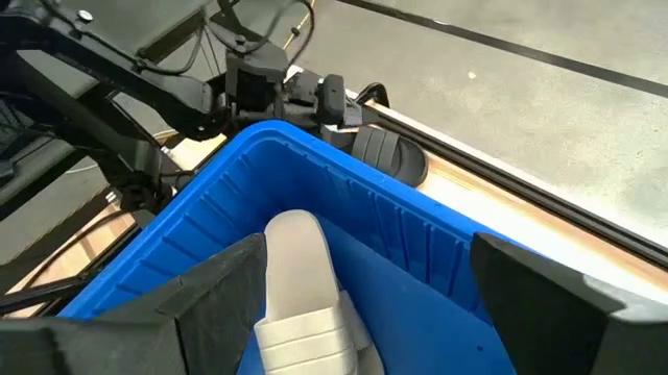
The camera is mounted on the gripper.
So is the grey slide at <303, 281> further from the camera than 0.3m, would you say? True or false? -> true
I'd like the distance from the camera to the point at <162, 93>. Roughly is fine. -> 0.42m
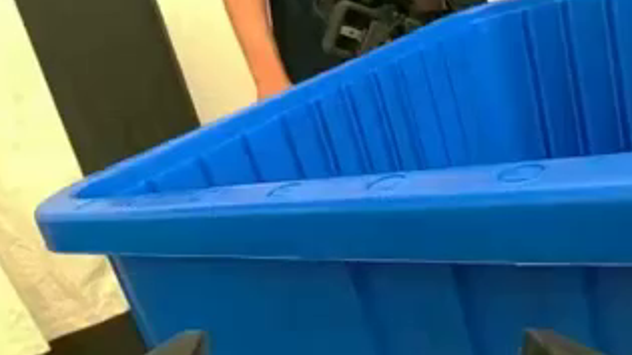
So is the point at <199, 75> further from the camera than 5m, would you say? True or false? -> false
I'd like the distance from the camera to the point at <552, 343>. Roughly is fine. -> 0.10m
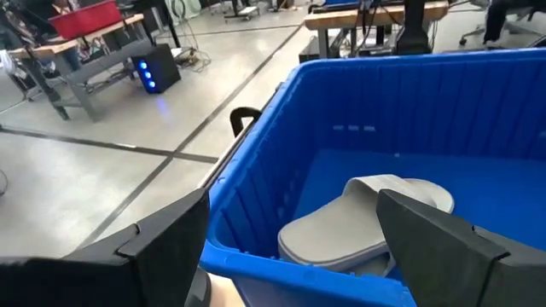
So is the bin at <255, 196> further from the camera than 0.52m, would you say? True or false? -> false
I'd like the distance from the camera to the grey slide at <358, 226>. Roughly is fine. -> 0.33m
